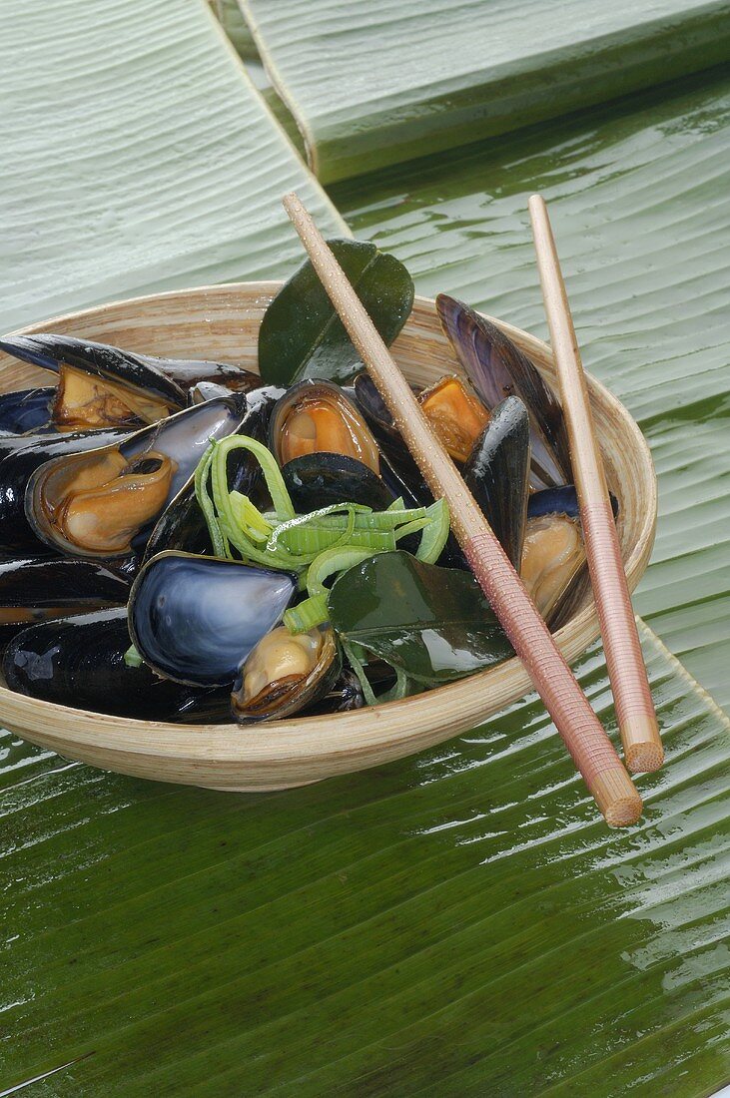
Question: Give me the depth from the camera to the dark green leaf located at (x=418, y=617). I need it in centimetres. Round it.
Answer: Its depth is about 35cm.

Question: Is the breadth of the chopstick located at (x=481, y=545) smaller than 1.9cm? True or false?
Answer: True

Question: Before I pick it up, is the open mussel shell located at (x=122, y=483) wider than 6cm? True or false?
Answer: False

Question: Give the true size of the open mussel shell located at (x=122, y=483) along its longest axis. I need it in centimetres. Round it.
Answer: close to 7cm

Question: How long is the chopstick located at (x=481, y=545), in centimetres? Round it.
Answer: Somewhere around 19cm.

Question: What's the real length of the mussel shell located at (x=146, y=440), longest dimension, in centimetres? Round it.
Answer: It's about 8cm long.

